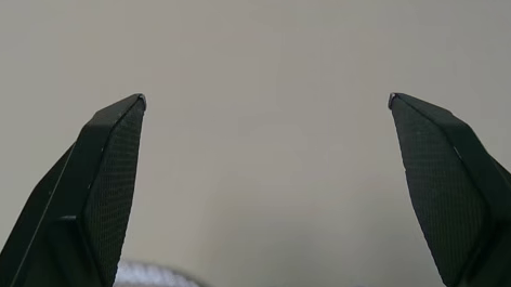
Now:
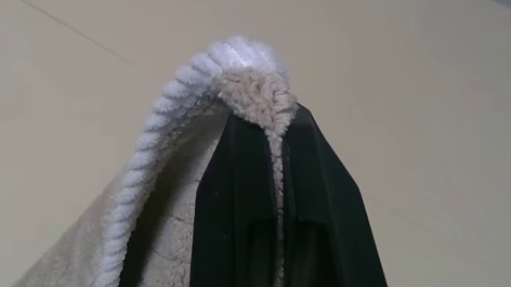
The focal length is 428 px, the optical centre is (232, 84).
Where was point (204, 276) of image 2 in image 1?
on the gripper
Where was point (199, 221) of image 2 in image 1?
on the gripper
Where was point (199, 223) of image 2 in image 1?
on the gripper
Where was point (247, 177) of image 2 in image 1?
on the gripper
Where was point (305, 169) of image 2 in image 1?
on the gripper
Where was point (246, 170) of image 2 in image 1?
on the gripper
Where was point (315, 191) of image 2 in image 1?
on the gripper
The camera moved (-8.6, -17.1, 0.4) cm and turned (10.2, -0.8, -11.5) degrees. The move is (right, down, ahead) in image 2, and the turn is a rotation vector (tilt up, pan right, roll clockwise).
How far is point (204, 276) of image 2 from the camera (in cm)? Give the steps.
In image 1: it moves with the camera, so can't triangulate
Depth ≈ 7.3 cm
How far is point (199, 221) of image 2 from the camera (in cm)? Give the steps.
In image 1: it moves with the camera, so can't triangulate
Depth ≈ 8.3 cm
